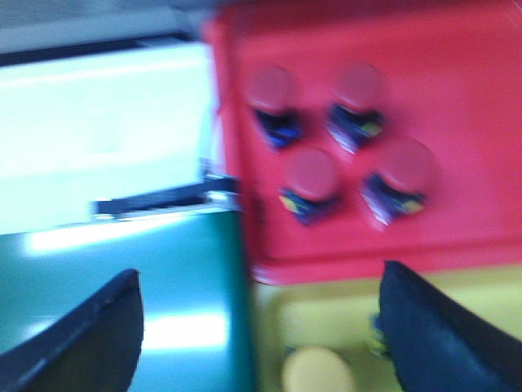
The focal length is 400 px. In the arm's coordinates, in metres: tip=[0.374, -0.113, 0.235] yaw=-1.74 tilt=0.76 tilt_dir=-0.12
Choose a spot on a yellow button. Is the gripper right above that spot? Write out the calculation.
Yellow button: pixel (312, 369)
Where the gripper would land: (283, 335)
Gap right in the image ≈ 0.017 m
Gap up in the image ≈ -0.022 m
Image right, in the arm's axes = (cos(yaw), sin(yaw)) = (cos(-1.74), sin(-1.74)) = (-0.168, -0.986)
Image up, in the arm's axes = (-sin(yaw), cos(yaw)) = (0.986, -0.168)
Move = gap right × image right + gap up × image up = 0.017 × (-0.168, -0.986) + (-0.022) × (0.986, -0.168) = (-0.025, -0.013) m
Goal = tip + move = (0.374, -0.113) + (-0.025, -0.013) = (0.349, -0.126) m
Distance to move = √((-0.025)² + (-0.013)²) = 0.028 m
Lined up (within 0.02 m)? 0.028 ≥ 0.02, so no
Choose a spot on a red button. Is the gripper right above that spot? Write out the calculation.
Red button: pixel (312, 175)
Where the gripper would land: (283, 335)
Gap right in the image ≈ 0.026 m
Gap up in the image ≈ 0.098 m
Image right, in the arm's axes = (cos(yaw), sin(yaw)) = (cos(-1.74), sin(-1.74)) = (-0.168, -0.986)
Image up, in the arm's axes = (-sin(yaw), cos(yaw)) = (0.986, -0.168)
Move = gap right × image right + gap up × image up = 0.026 × (-0.168, -0.986) + 0.098 × (0.986, -0.168) = (0.092, -0.042) m
Goal = tip + move = (0.374, -0.113) + (0.092, -0.042) = (0.466, -0.155) m
Distance to move = √(0.092² + (-0.042)²) = 0.101 m
Lined up (within 0.02 m)? 0.101 ≥ 0.02, so no
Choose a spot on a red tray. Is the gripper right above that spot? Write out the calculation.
Red tray: pixel (449, 56)
Where the gripper would land: (283, 335)
Gap right in the image ≈ 0.167 m
Gap up in the image ≈ 0.243 m
Image right, in the arm's axes = (cos(yaw), sin(yaw)) = (cos(-1.74), sin(-1.74)) = (-0.168, -0.986)
Image up, in the arm's axes = (-sin(yaw), cos(yaw)) = (0.986, -0.168)
Move = gap right × image right + gap up × image up = 0.167 × (-0.168, -0.986) + 0.243 × (0.986, -0.168) = (0.212, -0.205) m
Goal = tip + move = (0.374, -0.113) + (0.212, -0.205) = (0.586, -0.318) m
Distance to move = √(0.212² + (-0.205)²) = 0.295 m
Lined up (within 0.02 m)? 0.295 ≥ 0.02, so no
